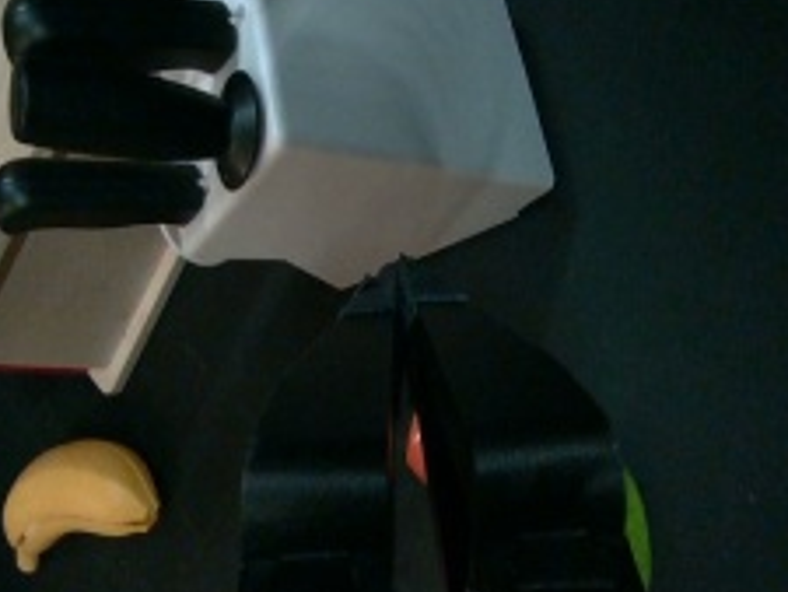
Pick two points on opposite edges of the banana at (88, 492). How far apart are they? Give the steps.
Real span ≈ 8.0 cm
Opposite edges: (6, 523), (147, 471)
Apparent span = √((147 - 6)² + (523 - 471)²) = 150 px
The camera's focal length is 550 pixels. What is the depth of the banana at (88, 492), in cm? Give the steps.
Depth = focal length · real span / apparent span = 550 · 8.0 / 150 = 29.3 cm
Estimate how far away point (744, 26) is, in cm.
23.7
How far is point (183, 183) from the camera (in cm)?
17.1
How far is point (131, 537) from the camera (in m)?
0.293
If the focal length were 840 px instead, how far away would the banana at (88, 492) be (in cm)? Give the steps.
Depth = focal length · real span / apparent span = 840 · 8.0 / 150 = 44.8 cm
